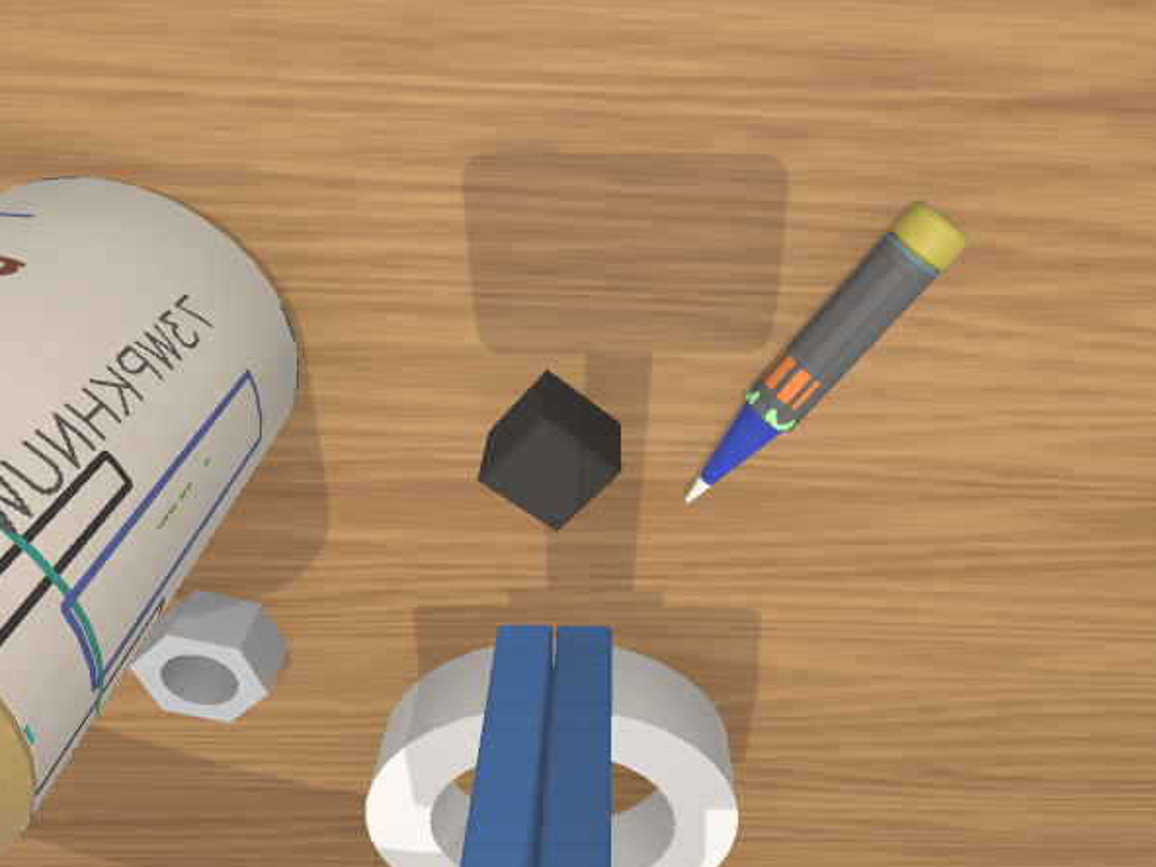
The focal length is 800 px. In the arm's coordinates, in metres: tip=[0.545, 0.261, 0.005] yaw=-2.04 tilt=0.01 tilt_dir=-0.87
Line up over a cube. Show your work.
Cube: at (551, 452)
Going straight down, the gripper lands at: (569, 476)
Error right in the image ~ -0.004 m
Error up in the image ~ 0.007 m
Image right, in the arm's axes = (cos(yaw), sin(yaw)) = (cos(-2.04), sin(-2.04)) = (-0.452, -0.892)
Image up, in the arm's axes = (-sin(yaw), cos(yaw)) = (0.892, -0.452)
Move = error right * image right + error up * image up = -0.004 * (-0.452, -0.892) + 0.007 * (0.892, -0.452) = (0.008, 0.000) m
Target = tip + move = (0.545, 0.261) + (0.008, 0.000) = (0.553, 0.261) m
Length of the move = sqrt(0.008**2 + 0.000**2) = 0.008 m
Lined up to begin with (within 0.02 m)? 0.008 < 0.02, so yes
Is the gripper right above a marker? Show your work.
Marker: at (838, 334)
Going straight down, the gripper lands at: (569, 476)
Error right in the image ~ 0.058 m
Error up in the image ~ 0.032 m
Image right, in the arm's axes = (cos(yaw), sin(yaw)) = (cos(-2.04), sin(-2.04)) = (-0.452, -0.892)
Image up, in the arm's axes = (-sin(yaw), cos(yaw)) = (0.892, -0.452)
Move = error right * image right + error up * image up = 0.058 * (-0.452, -0.892) + 0.032 * (0.892, -0.452) = (0.002, -0.066) m
Target = tip + move = (0.545, 0.261) + (0.002, -0.066) = (0.547, 0.195) m
Length of the move = sqrt(0.002**2 + (-0.066)**2) = 0.066 m
Lined up (within 0.02 m)? 0.066 >= 0.02, so no
